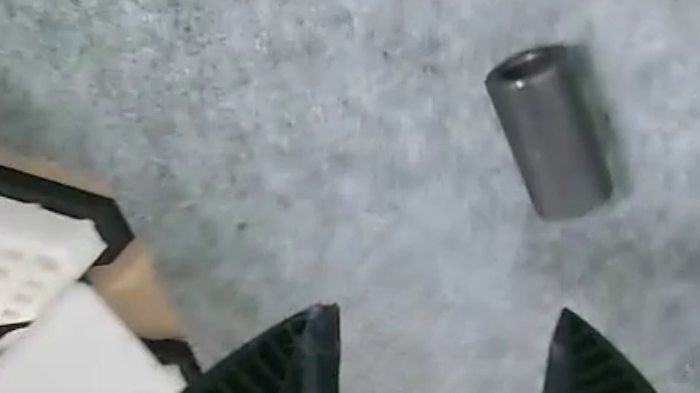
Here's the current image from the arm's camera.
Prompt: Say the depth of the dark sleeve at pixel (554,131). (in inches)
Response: about 6.0 inches

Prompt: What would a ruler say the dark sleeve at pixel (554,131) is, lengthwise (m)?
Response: about 0.038 meters

